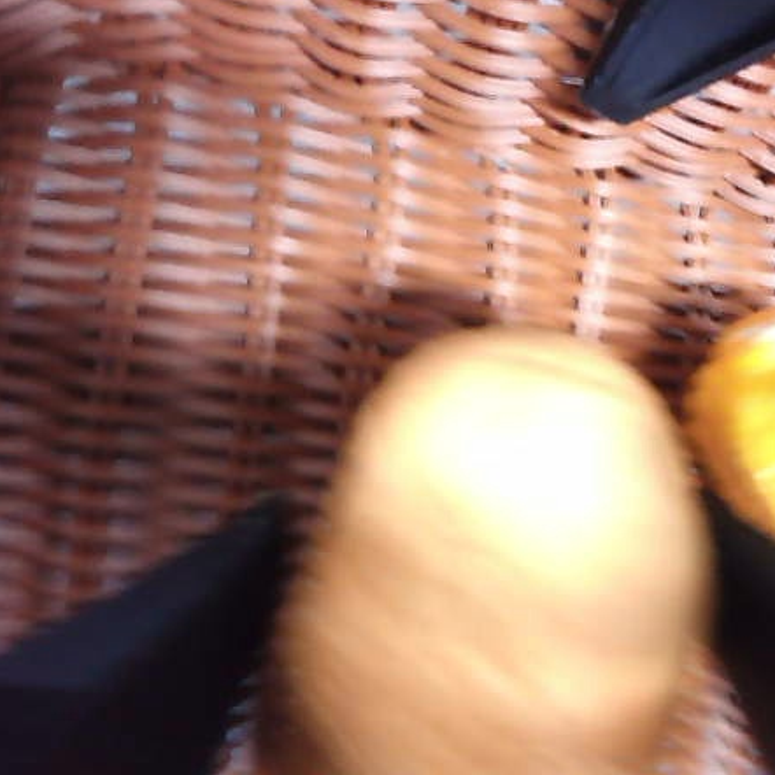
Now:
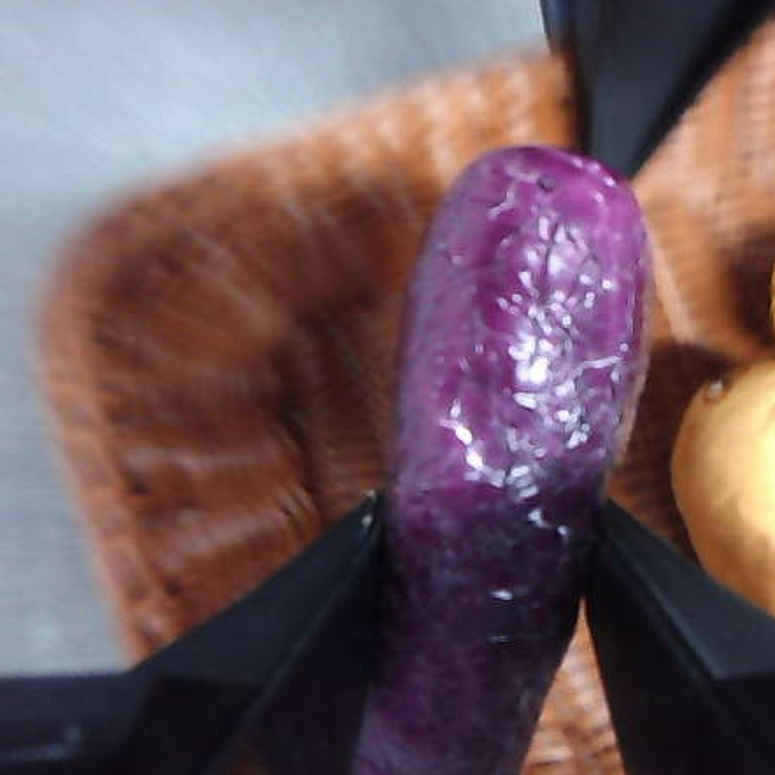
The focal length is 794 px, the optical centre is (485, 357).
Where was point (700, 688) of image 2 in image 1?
on the gripper
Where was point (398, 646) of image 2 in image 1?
moved
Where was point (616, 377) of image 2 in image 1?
moved
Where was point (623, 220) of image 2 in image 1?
moved
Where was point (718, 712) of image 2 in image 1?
on the gripper
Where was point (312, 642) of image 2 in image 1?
on the gripper
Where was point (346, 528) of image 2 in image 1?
on the gripper
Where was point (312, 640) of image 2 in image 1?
on the gripper
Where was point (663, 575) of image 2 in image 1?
on the gripper
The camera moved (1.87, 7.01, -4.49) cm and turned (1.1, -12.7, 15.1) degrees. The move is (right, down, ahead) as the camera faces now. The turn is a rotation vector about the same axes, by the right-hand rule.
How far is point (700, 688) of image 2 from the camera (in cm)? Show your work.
Match in image 1: it moves with the camera, so can't triangulate
Estimated depth: about 8.0 cm
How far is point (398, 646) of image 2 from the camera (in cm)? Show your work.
Match in image 1: it moved, so can't triangulate
Estimated depth: about 11.5 cm
